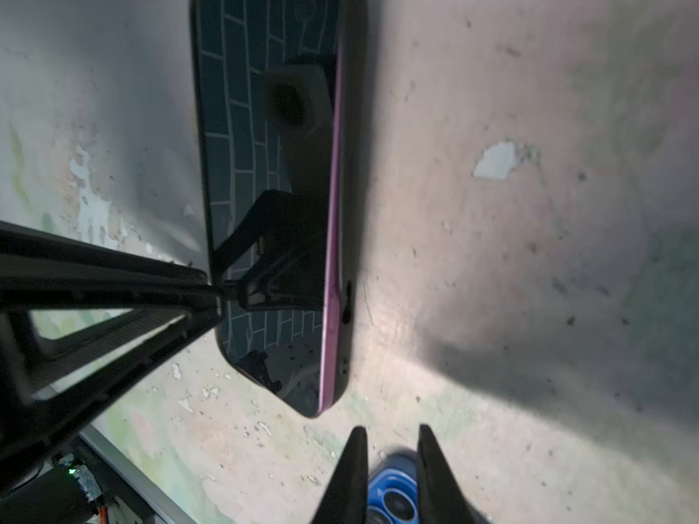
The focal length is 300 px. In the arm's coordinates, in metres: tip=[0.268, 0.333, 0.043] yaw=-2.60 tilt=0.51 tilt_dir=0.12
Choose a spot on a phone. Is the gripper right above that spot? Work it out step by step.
Phone: pixel (271, 49)
Where the gripper would land: (416, 389)
Error right in the picture ≈ -0.049 m
Error up in the picture ≈ 0.113 m
Picture right, in the arm's axes = (cos(yaw), sin(yaw)) = (cos(-2.60), sin(-2.60)) = (-0.857, -0.516)
Picture up, in the arm's axes = (-sin(yaw), cos(yaw)) = (0.516, -0.857)
Move = error right * picture right + error up * picture up = -0.049 * (-0.857, -0.516) + 0.113 * (0.516, -0.857) = (0.100, -0.072) m
Target = tip + move = (0.268, 0.333) + (0.100, -0.072) = (0.368, 0.261) m
Length of the move = sqrt(0.100^2 + (-0.072)^2) = 0.123 m
Lined up (within 0.02 m)? 0.123 >= 0.02, so no
